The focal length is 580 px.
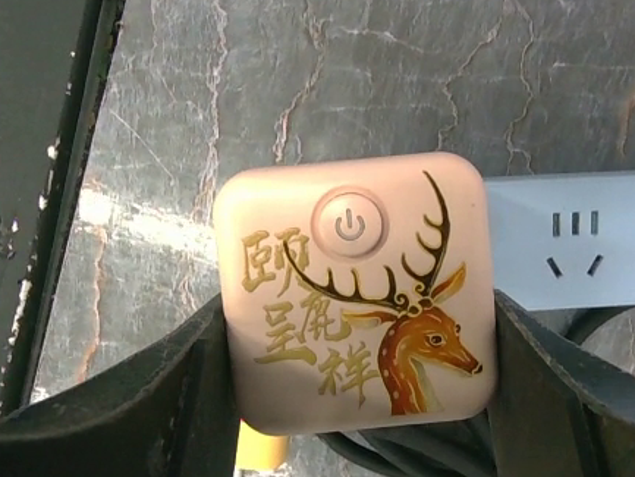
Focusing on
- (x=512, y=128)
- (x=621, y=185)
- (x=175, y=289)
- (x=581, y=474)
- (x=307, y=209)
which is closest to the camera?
(x=581, y=474)

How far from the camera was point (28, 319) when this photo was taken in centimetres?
22.8

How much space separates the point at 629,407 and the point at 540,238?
0.373 feet

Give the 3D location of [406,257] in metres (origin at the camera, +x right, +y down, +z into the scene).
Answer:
(0.018, 0.004, 0.116)

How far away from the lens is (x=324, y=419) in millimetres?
122

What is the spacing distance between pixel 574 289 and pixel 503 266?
0.025 metres

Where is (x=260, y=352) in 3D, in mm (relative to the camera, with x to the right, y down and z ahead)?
(-12, 24, 121)

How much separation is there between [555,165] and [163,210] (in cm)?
14.4

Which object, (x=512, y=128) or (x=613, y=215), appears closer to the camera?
(x=613, y=215)

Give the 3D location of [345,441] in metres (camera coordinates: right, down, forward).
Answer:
(0.011, 0.075, 0.213)

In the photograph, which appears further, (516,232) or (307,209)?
(516,232)

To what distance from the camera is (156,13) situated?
0.201 m

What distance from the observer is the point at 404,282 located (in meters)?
0.117

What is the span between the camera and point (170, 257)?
21.9 centimetres

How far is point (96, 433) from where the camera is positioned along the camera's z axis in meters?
0.070

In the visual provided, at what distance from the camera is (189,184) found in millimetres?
213

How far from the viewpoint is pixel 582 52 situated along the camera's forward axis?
0.193 metres

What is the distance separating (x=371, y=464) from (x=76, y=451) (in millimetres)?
169

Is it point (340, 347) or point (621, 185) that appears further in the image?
point (621, 185)

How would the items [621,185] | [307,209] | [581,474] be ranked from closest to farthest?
[581,474] → [307,209] → [621,185]

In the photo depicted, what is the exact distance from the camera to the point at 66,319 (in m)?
0.227

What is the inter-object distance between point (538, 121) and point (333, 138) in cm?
7.4
